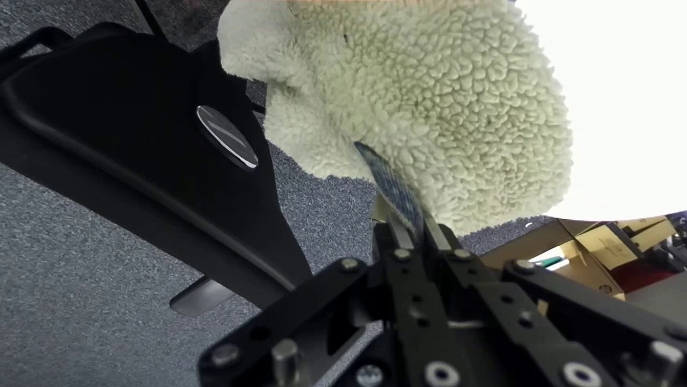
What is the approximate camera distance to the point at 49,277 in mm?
1718

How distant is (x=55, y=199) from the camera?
145.1cm

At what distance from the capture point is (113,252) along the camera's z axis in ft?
5.468

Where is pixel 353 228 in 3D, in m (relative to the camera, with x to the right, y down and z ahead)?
(0.075, 0.169, 1.740)

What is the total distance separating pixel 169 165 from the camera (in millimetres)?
365

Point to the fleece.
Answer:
[456,108]

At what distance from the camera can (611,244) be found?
1.776m

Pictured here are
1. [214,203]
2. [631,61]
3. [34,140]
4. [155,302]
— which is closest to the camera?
[34,140]

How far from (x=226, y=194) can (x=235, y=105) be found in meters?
0.277

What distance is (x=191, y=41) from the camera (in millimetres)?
1142

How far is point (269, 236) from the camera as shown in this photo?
0.446 metres

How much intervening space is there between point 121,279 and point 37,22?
46.38 inches

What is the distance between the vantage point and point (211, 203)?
37.7 centimetres

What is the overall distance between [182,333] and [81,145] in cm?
213.6

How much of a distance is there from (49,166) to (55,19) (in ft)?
3.573

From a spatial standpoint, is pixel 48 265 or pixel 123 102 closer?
pixel 123 102

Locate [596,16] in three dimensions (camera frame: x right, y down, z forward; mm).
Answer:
(356, -244, 508)

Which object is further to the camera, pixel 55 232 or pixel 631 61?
pixel 55 232
